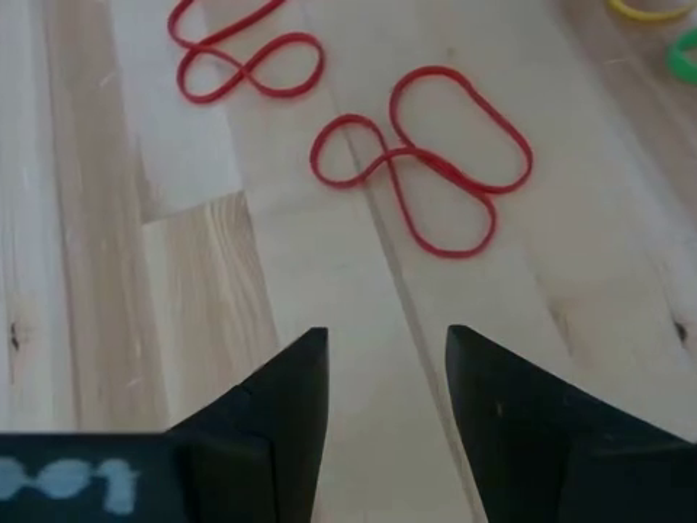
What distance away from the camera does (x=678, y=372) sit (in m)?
0.138

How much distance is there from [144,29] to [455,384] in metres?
0.217

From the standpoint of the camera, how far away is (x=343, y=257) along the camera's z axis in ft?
0.550

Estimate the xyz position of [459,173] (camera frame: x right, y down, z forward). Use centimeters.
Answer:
(3.9, -3.1, 16.7)

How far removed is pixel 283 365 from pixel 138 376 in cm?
10.8

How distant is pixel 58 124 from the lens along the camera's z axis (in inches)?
8.32

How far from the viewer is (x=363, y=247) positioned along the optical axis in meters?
0.167

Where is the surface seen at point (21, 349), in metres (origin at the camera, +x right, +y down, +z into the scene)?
(-0.126, 0.034, 0.179)

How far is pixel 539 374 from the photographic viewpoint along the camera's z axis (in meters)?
0.079

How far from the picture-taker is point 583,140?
165mm

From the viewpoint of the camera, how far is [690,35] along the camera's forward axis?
6.67 inches

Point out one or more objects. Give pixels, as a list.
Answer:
- red band (426, 151)

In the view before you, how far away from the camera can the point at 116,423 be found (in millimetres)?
164

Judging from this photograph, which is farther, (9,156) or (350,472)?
(9,156)

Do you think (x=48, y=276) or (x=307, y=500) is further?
(x=48, y=276)

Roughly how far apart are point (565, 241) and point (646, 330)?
0.036 metres

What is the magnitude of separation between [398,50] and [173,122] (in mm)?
99

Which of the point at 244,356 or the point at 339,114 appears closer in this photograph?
the point at 244,356
